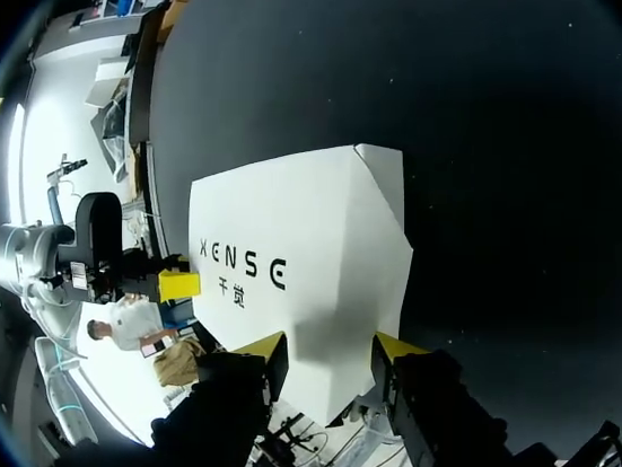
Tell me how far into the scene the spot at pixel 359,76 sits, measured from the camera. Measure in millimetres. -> It's roughly 118 mm from the lens.
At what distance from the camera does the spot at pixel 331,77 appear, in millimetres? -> Estimated at 131 mm.
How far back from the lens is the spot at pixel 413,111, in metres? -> 0.103 m from the camera.
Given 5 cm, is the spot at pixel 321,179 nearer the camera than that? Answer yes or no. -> No.
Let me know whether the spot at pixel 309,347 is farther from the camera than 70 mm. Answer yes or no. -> Yes.
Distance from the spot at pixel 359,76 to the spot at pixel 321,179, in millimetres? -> Roughly 79 mm.
